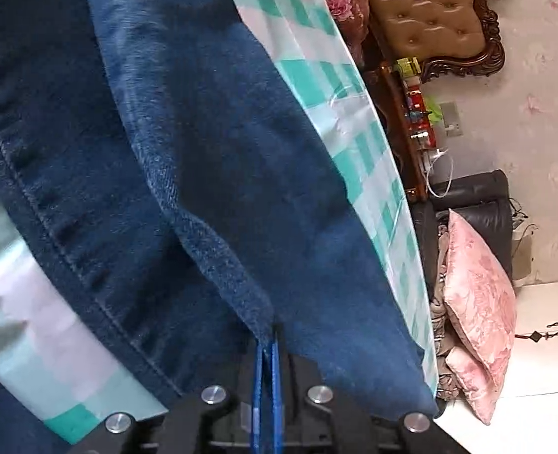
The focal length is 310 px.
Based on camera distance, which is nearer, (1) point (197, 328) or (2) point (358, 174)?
(1) point (197, 328)

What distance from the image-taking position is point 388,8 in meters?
1.072

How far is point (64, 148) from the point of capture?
97 millimetres

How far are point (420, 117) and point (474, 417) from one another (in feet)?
4.466

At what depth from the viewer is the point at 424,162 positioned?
123.5cm

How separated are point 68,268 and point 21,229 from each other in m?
0.024

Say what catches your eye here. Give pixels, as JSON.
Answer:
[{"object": "jeans", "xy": [221, 145]}]

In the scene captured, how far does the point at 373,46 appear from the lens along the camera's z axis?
46.07 inches

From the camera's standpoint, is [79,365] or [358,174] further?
[358,174]

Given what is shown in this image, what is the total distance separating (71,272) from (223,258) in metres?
0.060

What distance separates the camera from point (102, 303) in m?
0.101

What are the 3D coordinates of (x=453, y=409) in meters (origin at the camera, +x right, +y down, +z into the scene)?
(0.844, 0.835, 1.097)

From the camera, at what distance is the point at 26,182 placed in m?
0.084

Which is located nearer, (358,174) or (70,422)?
(70,422)

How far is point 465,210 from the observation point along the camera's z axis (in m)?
1.217

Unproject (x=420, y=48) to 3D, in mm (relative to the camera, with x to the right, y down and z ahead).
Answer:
(637, -822, 1118)

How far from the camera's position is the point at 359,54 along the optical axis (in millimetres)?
1087

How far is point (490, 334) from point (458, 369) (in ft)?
0.652
